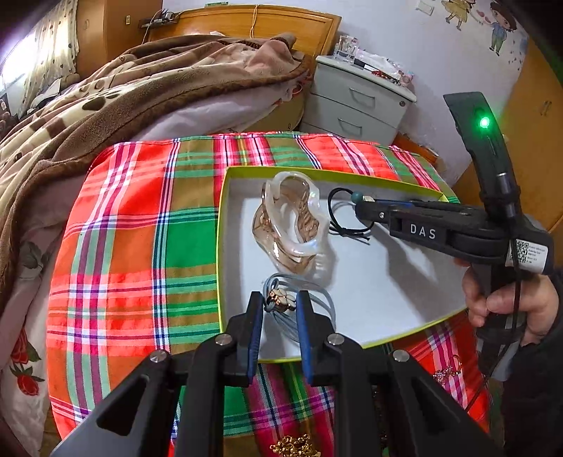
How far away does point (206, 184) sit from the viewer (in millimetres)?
198

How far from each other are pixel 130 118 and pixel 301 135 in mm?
316

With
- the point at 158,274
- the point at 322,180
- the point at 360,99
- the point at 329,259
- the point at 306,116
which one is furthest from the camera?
the point at 306,116

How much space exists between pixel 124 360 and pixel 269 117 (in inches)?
27.53

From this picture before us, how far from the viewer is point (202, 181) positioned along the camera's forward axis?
19.9 centimetres

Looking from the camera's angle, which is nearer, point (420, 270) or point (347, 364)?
point (347, 364)

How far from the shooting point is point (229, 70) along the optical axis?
42.7 centimetres

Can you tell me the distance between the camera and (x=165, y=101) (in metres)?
0.321

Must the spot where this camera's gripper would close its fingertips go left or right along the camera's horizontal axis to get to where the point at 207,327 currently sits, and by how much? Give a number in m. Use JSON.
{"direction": "left", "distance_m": 0.047}

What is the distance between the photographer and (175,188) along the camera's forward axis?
0.615 ft

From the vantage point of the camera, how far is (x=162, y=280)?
141mm

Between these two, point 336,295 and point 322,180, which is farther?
point 322,180

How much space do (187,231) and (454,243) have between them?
187 mm

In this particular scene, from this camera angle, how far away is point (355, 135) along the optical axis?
76.7 cm

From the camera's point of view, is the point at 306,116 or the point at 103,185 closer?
the point at 103,185

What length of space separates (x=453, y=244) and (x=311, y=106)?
85.6 centimetres

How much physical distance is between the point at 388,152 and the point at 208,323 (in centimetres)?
36.1

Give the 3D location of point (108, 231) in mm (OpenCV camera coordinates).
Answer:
(-150, -9, 147)

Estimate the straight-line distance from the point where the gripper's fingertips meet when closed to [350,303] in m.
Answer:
0.061

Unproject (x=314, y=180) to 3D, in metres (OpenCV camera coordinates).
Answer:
(0.035, -0.058, 0.198)

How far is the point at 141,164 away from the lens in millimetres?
195

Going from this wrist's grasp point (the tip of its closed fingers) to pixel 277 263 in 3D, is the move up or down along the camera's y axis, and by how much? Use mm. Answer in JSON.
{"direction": "up", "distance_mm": 20}

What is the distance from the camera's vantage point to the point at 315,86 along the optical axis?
0.672 meters

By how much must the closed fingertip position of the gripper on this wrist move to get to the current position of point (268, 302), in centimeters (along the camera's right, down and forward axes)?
(-0.6, 0.4, 0.4)

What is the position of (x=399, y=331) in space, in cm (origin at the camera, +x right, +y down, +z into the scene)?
(9.9, 7.3, 14.6)

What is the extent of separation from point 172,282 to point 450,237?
0.592ft

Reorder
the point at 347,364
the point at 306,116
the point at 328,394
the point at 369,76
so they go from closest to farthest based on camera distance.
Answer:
the point at 347,364 → the point at 328,394 → the point at 369,76 → the point at 306,116
